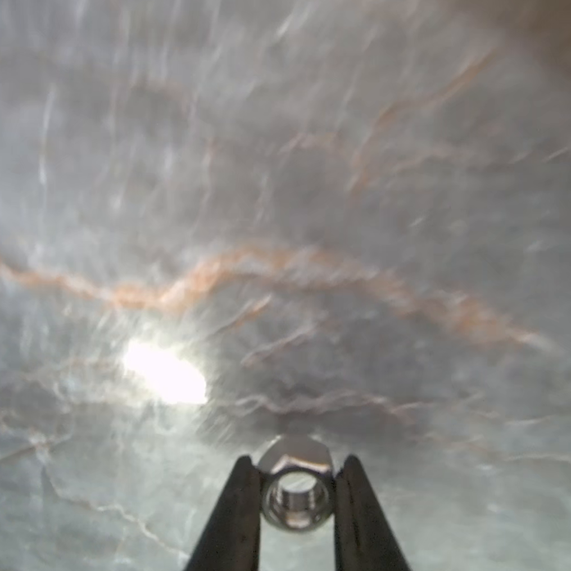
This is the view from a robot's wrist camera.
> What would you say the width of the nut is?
approximately 0.7 inches
